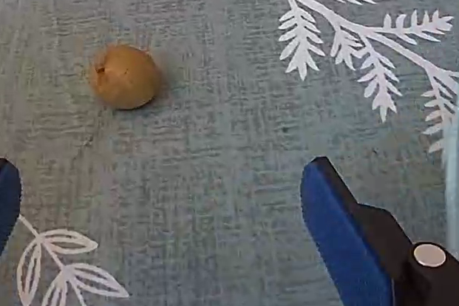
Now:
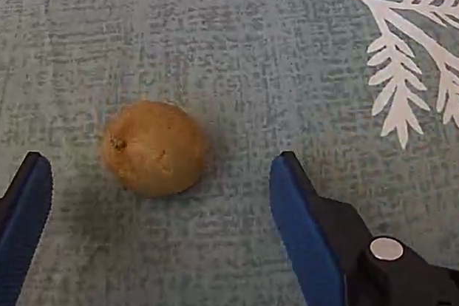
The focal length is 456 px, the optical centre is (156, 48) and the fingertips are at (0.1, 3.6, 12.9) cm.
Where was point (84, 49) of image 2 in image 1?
[80, 26]
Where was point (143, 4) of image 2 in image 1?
out of view
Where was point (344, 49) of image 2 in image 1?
[262, 19]
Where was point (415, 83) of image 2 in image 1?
[314, 39]
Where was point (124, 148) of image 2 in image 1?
[103, 71]
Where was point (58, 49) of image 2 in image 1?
[62, 27]
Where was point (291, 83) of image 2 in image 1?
[222, 41]
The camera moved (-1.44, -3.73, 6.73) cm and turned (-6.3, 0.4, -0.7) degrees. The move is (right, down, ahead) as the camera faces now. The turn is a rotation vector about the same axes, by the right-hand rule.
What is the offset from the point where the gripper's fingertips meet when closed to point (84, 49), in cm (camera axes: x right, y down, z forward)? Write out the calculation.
In image 1: (80, 26)
Lens distortion: small
With the camera's turn undone = (80, 26) rotated by (6.3, -0.4, 0.7) degrees = (76, -26)
Parallax in y = -26 - 49 = -75 px
Pixels from centre = -26 - 48 = -74 px
Depth = (focal length * move down - pixels from centre * move ahead) / parallax = (456 * (-3.73) - (-74) * 6.73) / (-75) = (-1700.88 - (-498.02)) / (-75) = -1202.86 / (-75) = 16.0 cm
Right of the camera = (x - centre x) * depth / focal length = (84 - 156) * 16.0 / 456 = -2.5 cm
Down from the camera = (y - centre y) * depth / focal length = (49 - 48) * 16.0 / 456 = 0.0 cm
From the fingertips = (right, down, depth) - fingertips = (-2.5, 0.0, 16.0) - (0.1, 3.6, 12.9) = (-2.6, -3.6, 3.1) cm
Would closing now pinch that exact spot? no
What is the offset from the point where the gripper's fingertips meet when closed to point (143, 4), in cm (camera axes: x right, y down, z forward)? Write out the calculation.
In image 1: out of view, so can't triangulate
Depth: about 17.1 cm
Right of the camera = (x - centre x) * depth / focal length = (143 - 156) * 17.1 / 456 = -0.5 cm
Down from the camera = (y - centre y) * depth / focal length = (4 - 48) * 17.1 / 456 = -1.7 cm
From the fingertips = (right, down, depth) - fingertips = (-0.5, -1.7, 17.1) - (0.1, 3.6, 12.9) = (-0.6, -5.3, 4.2) cm
Would closing now pinch that exact spot? no
